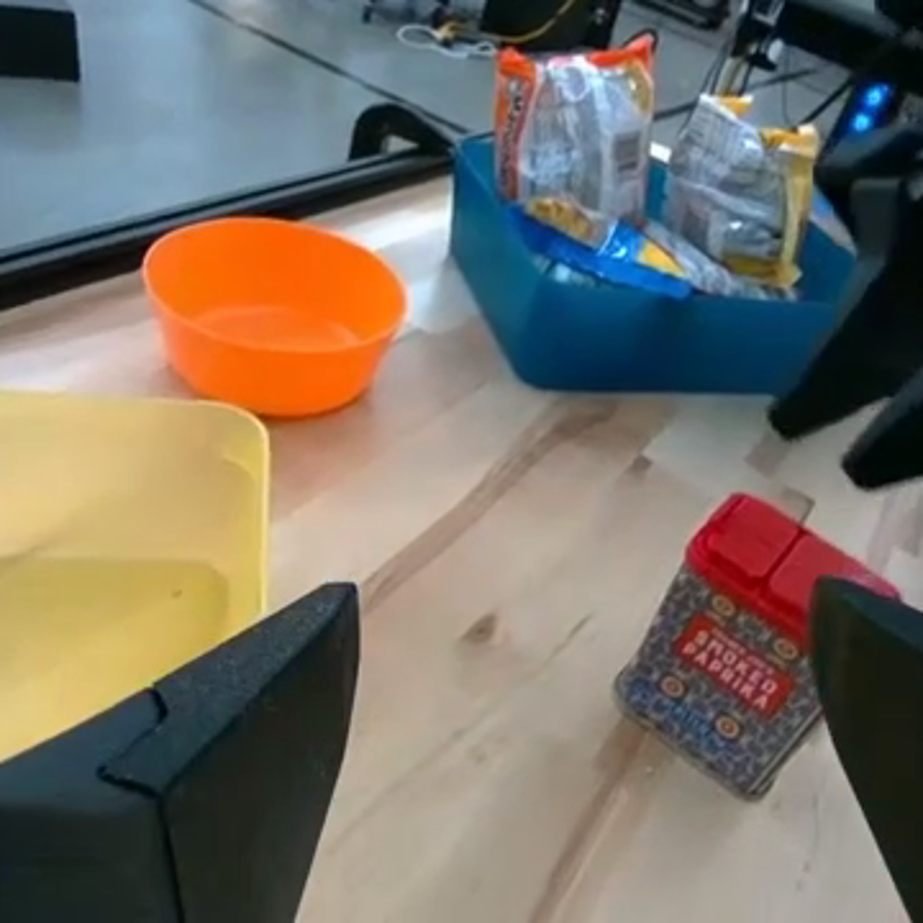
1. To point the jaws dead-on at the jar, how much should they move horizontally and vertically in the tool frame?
6.0 centimetres to the right, then 9.0 centimetres down.
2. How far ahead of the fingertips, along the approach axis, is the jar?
13.4 centimetres.
